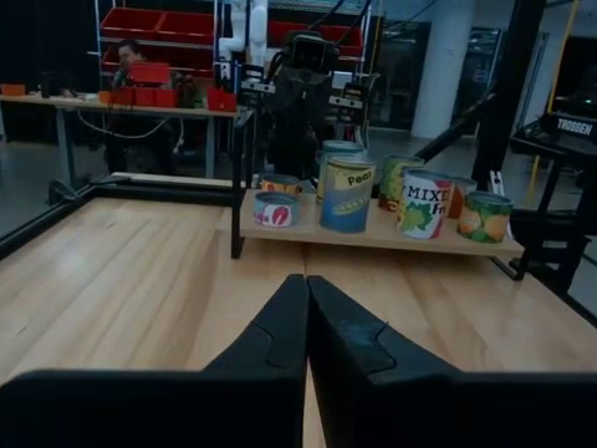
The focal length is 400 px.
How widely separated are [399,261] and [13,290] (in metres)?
0.498

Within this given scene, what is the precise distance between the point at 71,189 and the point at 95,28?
13.313 feet

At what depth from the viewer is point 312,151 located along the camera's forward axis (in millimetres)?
715

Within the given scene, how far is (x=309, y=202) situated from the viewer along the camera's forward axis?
0.674 m

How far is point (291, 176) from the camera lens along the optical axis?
682 millimetres

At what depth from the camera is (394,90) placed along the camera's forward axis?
5.056 m

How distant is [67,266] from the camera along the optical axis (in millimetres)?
489

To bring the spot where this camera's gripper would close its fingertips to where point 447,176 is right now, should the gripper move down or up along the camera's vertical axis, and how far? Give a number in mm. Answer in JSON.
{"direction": "up", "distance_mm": 87}

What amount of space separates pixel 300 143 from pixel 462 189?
0.273 meters

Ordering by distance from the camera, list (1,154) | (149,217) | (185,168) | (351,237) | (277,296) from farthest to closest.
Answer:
1. (1,154)
2. (185,168)
3. (149,217)
4. (351,237)
5. (277,296)

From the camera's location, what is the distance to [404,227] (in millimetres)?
575

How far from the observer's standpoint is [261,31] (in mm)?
2468

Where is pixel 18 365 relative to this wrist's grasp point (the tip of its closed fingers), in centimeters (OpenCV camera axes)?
(-24.5, 10.1, 22.0)

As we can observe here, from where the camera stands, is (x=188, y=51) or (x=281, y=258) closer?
(x=281, y=258)

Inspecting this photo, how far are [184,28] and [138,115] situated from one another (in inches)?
56.25

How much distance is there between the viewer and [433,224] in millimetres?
563

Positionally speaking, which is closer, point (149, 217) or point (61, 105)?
point (149, 217)

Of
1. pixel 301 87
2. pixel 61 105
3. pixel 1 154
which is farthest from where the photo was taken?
pixel 1 154

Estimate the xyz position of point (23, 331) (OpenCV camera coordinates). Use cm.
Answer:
(-26.5, 10.3, 36.9)

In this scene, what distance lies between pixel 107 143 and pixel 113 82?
2.078ft

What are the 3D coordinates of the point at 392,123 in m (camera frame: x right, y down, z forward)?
(1.184, -1.268, 5.183)

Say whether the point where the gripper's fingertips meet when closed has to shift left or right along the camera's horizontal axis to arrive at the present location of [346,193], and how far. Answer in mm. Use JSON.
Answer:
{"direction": "right", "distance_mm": 59}

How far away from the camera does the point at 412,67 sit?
5.007m

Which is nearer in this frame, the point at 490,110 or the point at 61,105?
the point at 490,110

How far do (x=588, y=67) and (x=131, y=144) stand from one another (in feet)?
15.584

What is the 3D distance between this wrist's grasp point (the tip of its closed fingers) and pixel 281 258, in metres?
0.466

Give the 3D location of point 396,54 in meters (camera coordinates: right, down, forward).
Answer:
(1.174, -2.051, 4.936)
